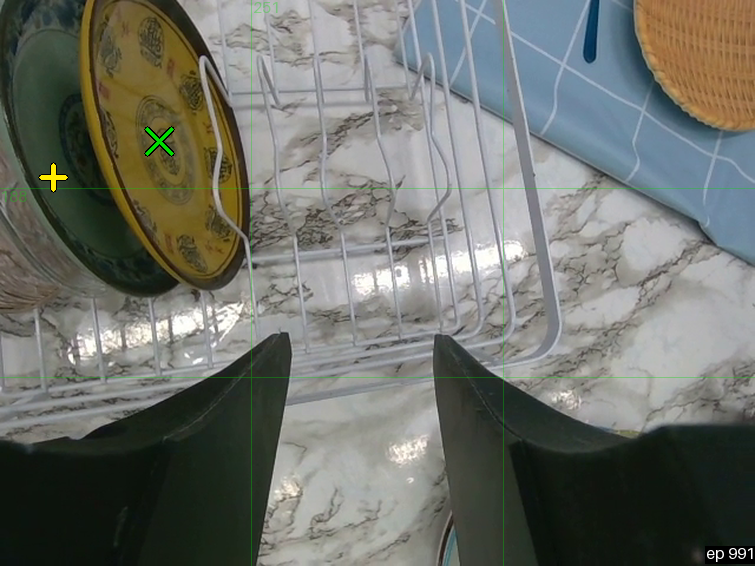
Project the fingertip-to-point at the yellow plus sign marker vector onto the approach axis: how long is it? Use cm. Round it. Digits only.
8

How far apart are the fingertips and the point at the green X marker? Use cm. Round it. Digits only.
16

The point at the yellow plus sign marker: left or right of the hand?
left

